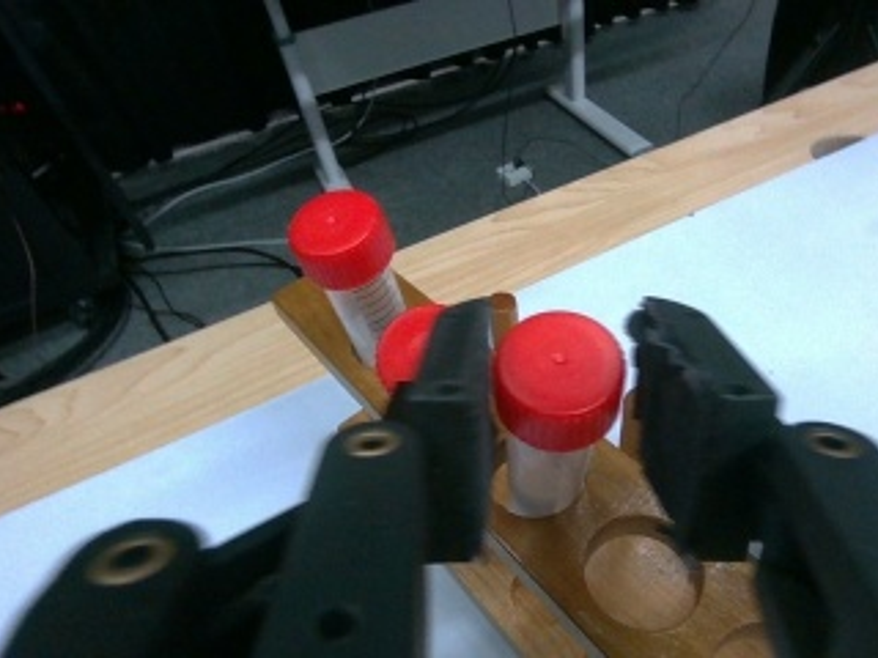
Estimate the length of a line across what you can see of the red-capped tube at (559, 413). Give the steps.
True span ≈ 1.7 cm
Edge pixels: (497, 413), (618, 413)
Span in pixels = 618 − 497 = 121 px
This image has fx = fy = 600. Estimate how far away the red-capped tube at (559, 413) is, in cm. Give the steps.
Depth = focal length × true span / span in pixels = 600 × 1.7 / 121 = 8.4 cm
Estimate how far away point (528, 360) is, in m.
0.084
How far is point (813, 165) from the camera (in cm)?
36.0
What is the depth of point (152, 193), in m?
1.705
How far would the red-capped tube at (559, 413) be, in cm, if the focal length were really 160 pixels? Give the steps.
Depth = focal length × true span / span in pixels = 160 × 1.7 / 121 = 2.2 cm
